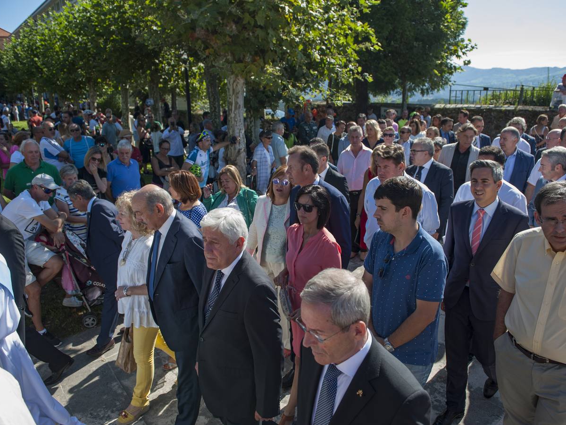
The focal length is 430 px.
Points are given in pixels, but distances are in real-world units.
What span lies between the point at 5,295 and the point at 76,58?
1843 centimetres

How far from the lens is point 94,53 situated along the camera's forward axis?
18.0 m

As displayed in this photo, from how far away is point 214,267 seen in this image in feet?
9.30

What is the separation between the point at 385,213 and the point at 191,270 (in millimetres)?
1541

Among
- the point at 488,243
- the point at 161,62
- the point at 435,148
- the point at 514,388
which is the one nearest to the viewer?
the point at 514,388

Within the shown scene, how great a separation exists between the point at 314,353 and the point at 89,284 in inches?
181

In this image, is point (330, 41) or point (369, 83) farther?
point (369, 83)

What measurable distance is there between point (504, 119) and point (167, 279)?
56.2 ft

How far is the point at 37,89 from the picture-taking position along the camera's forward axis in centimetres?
2919

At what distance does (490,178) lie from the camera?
11.3ft

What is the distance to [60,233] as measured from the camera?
18.0 feet

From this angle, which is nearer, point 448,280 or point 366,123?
point 448,280

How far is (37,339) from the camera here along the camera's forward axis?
14.1ft

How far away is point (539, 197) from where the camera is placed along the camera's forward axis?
2.62m

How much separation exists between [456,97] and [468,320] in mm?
18862

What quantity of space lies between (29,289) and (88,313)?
2.47ft

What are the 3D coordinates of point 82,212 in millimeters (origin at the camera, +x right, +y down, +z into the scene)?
(-2533, 3, 5560)

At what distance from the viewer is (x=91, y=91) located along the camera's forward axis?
72.6ft

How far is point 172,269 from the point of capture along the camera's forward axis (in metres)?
3.35

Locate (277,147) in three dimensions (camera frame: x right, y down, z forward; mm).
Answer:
(-113, -1384, 9243)

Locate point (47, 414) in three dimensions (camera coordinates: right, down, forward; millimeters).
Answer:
(-1748, 1498, 3268)

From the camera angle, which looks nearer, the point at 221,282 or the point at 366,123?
the point at 221,282

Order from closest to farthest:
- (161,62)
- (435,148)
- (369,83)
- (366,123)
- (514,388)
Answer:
(514,388) < (435,148) < (366,123) < (161,62) < (369,83)
